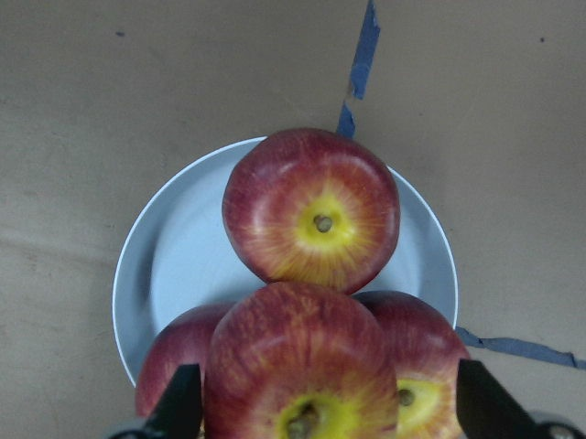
Okay, pixel (71, 376) versus pixel (409, 360): which one's closer to the camera? Answer in a sentence.
Answer: In the comparison between pixel (71, 376) and pixel (409, 360), the closer to the camera is pixel (409, 360).
What distance separates pixel (91, 15) from the camera, in cm? Answer in a sentence.
Answer: The depth at pixel (91, 15) is 22 cm.
Any idea how far pixel (91, 15) is from pixel (409, 360), in cm? Answer in a sentence.
Answer: The Euclidean distance from pixel (91, 15) to pixel (409, 360) measures 23 cm.
How far from the camera would you say pixel (330, 121) is, in cm? Answer in a sentence.
Answer: Pixel (330, 121) is at a depth of 23 cm.
Quick check: how far is pixel (330, 121) from pixel (410, 92), in cm? Answer in a sentence.
Answer: A string stretched from pixel (330, 121) to pixel (410, 92) would measure 5 cm.
Can you tell if pixel (489, 133) is more than 20 cm away from the camera?
Answer: Yep.
How far away from the viewer does pixel (167, 247) sit, in cm? Answer in a sentence.
Answer: Relative to the camera, pixel (167, 247) sits at a depth of 23 cm.
